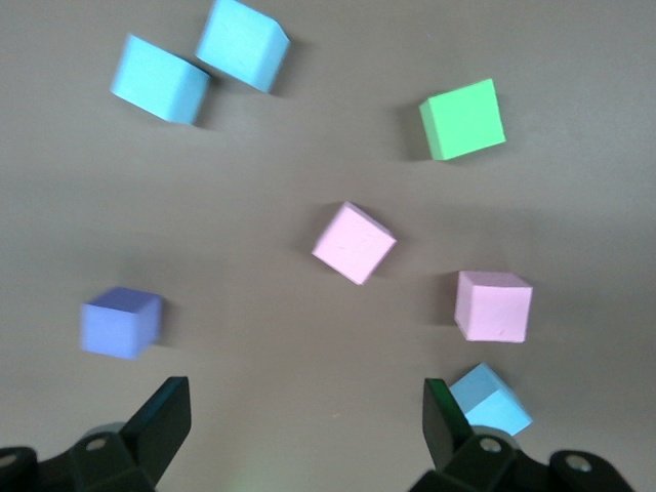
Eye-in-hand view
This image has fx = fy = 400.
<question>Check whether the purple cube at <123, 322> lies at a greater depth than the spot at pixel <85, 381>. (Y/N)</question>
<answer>N</answer>
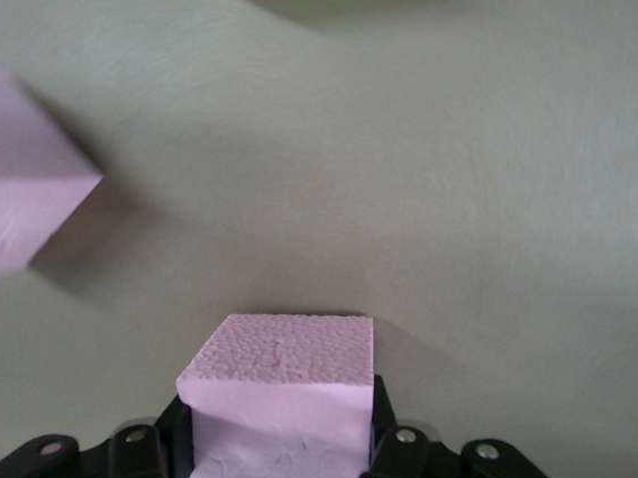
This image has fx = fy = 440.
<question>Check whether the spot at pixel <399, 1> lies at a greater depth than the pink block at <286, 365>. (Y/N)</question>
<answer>Y</answer>
